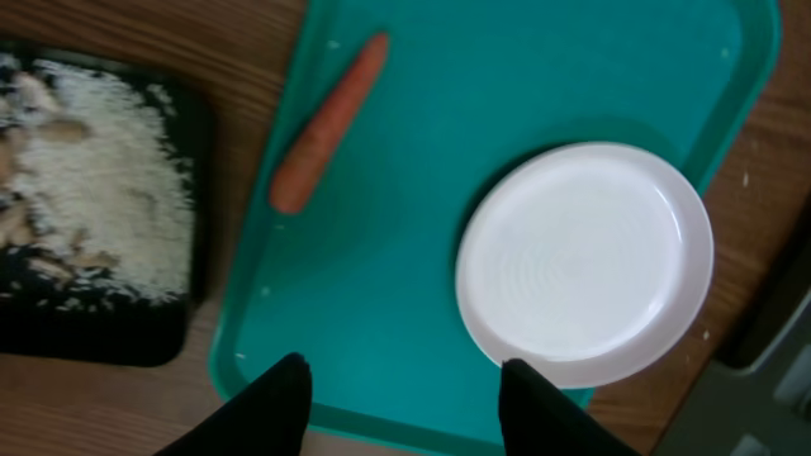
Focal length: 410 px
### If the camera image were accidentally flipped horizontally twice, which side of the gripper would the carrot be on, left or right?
left

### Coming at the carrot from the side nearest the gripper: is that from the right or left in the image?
right

